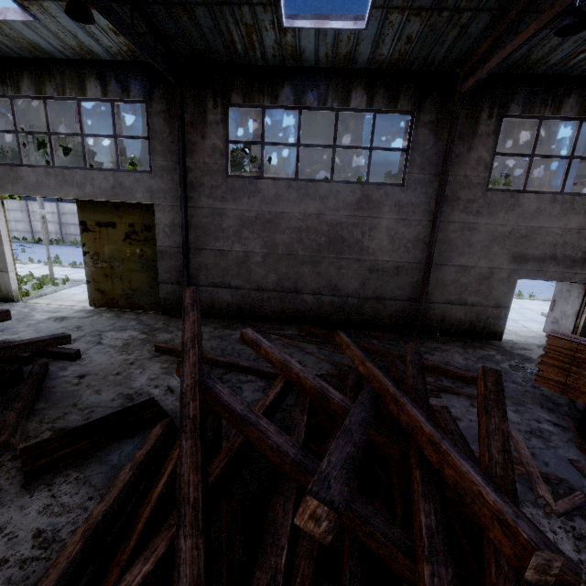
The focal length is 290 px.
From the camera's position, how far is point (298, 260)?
982 cm

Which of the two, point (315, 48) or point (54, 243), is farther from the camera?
point (54, 243)

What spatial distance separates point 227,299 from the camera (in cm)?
1034

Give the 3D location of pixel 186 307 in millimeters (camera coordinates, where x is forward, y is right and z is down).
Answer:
(5156, -1877, 250)

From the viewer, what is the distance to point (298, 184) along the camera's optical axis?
30.2 ft

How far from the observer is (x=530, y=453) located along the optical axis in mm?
5109

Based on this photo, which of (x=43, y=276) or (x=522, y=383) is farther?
(x=43, y=276)

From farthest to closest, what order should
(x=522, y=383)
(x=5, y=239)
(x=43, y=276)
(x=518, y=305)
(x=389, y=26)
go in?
(x=518, y=305) → (x=43, y=276) → (x=5, y=239) → (x=522, y=383) → (x=389, y=26)

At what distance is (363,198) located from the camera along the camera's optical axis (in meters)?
9.18

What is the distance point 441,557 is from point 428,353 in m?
7.12

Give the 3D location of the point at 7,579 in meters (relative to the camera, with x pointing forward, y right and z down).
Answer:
(3.02, -2.94, 2.95)

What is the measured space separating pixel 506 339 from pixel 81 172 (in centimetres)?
1567

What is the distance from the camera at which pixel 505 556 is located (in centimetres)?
202

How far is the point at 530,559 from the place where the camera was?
6.16ft

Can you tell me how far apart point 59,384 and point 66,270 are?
1394 cm

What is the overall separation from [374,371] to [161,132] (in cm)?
934

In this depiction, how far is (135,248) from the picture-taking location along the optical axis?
33.9 ft

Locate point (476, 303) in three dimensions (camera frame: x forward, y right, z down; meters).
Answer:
(9.77, 6.12, 0.35)

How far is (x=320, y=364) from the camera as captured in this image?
7746 mm

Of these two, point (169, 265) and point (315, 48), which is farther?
point (169, 265)

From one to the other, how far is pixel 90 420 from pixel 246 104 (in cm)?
898

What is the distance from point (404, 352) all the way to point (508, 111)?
7.48m

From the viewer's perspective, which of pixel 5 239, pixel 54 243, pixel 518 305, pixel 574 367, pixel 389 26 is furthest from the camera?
pixel 54 243
